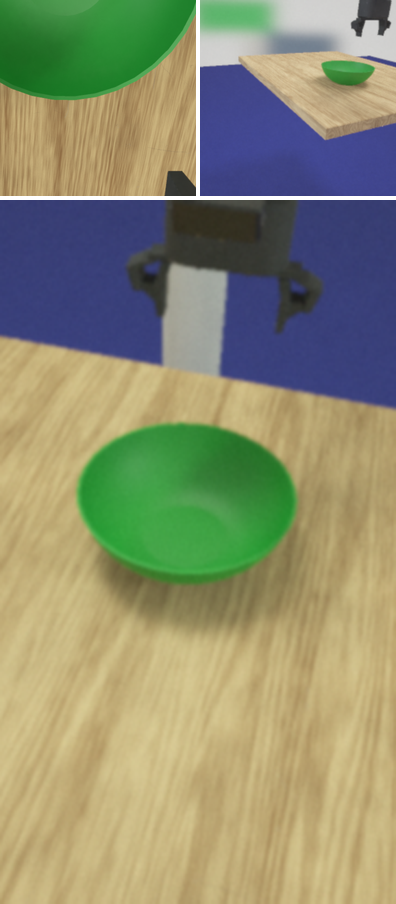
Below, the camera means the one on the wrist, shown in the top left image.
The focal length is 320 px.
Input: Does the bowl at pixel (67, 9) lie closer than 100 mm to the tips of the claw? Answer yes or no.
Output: no
